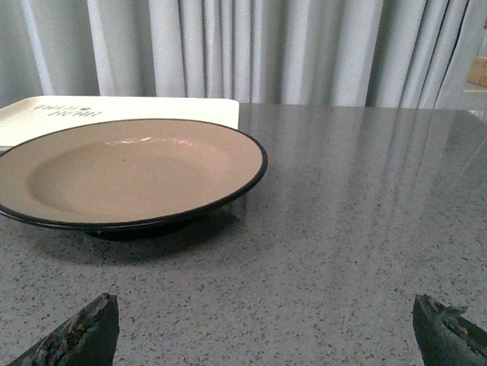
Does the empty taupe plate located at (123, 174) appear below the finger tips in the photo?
no
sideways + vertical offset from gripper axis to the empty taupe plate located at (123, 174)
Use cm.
10.8 cm to the left, then 6.3 cm down
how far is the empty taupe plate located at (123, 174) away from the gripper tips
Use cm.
27.6 cm
